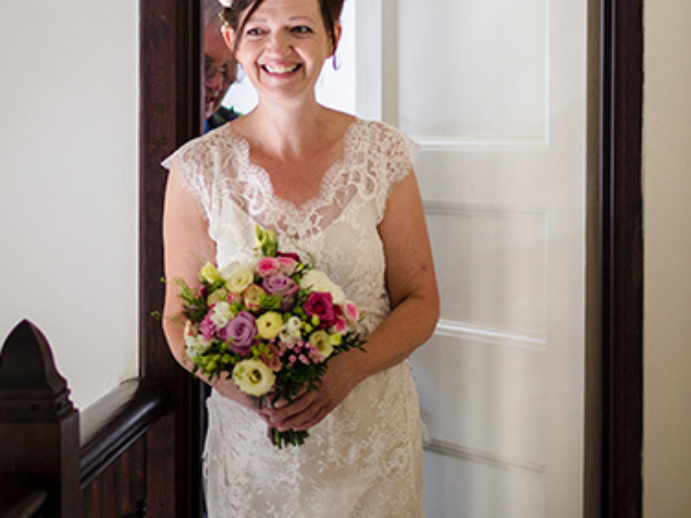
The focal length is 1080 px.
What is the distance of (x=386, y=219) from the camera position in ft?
7.08

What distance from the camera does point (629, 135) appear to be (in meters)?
2.32

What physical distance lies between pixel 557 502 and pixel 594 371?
0.32m

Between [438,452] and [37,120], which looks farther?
[438,452]

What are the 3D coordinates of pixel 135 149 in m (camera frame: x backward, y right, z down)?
(-2.34, -0.47, -0.24)

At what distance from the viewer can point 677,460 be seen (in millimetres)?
2372

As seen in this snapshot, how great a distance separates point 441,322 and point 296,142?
737 mm

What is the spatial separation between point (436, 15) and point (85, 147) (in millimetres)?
950

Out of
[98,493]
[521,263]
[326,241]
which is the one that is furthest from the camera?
[521,263]

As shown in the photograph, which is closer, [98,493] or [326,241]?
[98,493]

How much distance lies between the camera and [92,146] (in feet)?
7.71

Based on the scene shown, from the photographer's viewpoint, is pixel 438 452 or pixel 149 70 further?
pixel 438 452

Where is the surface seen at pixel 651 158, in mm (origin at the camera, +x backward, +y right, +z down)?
(-2323, 639, -213)

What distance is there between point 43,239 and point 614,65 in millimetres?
1304

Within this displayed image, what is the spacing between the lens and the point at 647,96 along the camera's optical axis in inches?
91.0

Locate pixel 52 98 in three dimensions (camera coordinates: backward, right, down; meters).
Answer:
(-2.35, -0.66, -0.36)

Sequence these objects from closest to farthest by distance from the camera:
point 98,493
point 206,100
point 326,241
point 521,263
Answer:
1. point 98,493
2. point 326,241
3. point 521,263
4. point 206,100

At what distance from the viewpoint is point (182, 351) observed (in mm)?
2043

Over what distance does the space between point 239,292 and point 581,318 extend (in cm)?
98

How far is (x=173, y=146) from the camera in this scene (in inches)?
91.0

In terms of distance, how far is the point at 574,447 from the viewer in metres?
2.55

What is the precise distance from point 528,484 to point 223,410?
0.84 metres

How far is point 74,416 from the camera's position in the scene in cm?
139
